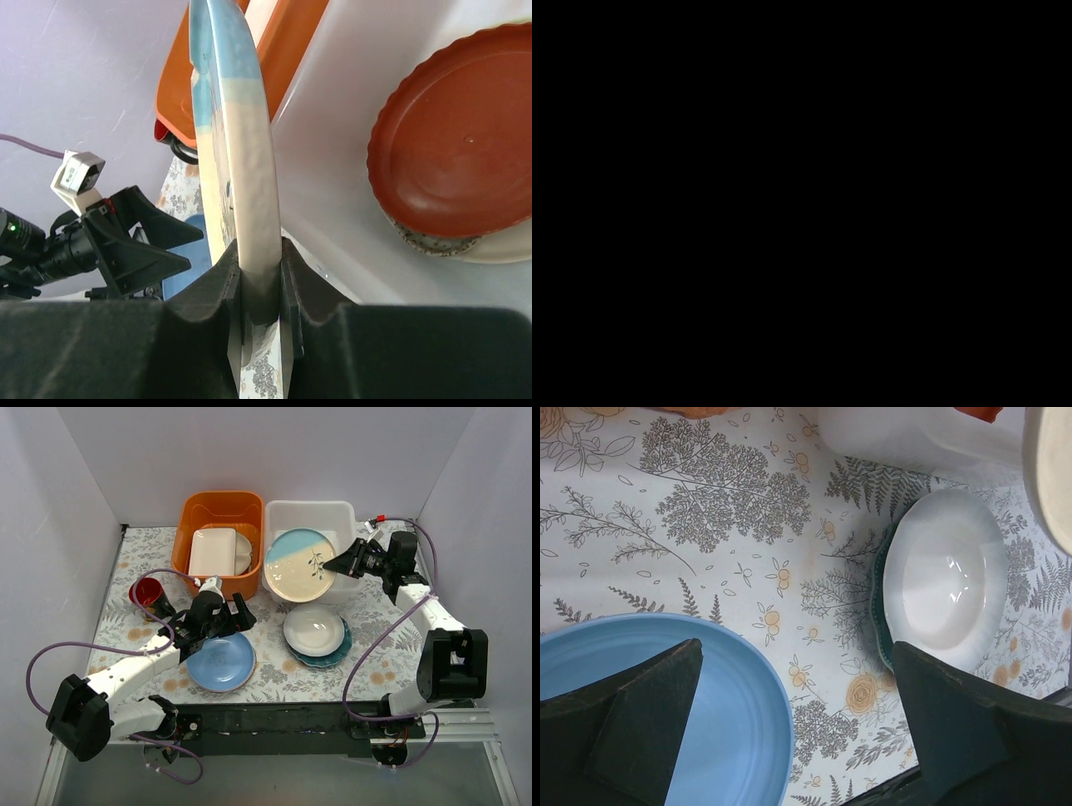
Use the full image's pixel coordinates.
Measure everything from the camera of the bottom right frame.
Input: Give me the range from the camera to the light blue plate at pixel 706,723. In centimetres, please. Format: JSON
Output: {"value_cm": 21.6}
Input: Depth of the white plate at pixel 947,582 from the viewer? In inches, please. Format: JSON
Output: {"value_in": 13.7}
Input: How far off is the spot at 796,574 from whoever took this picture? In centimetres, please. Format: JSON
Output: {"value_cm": 27.3}
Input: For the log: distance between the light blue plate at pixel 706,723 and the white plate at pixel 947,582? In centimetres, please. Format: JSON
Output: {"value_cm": 27.7}
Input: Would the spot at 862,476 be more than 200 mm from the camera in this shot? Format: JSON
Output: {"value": true}
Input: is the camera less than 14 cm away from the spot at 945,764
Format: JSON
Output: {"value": true}
